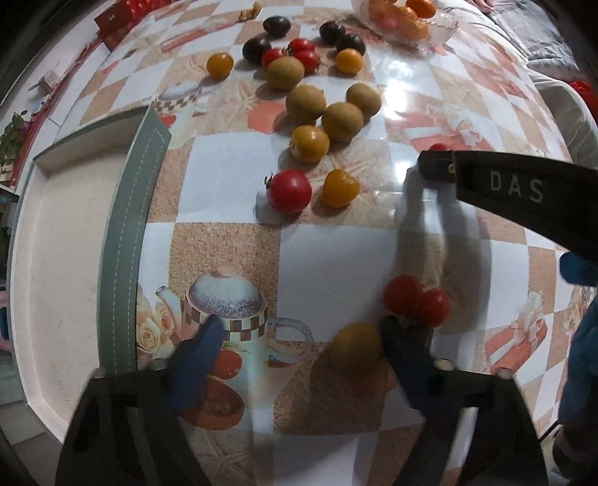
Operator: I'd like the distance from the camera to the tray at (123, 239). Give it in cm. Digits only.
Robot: 9.9
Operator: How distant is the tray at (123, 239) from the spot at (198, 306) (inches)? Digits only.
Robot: 2.3
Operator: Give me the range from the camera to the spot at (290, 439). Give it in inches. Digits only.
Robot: 4.3
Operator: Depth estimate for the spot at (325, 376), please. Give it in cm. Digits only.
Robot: 11.5
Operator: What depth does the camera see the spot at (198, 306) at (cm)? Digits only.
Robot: 11.9
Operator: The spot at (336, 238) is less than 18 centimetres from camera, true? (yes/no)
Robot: yes
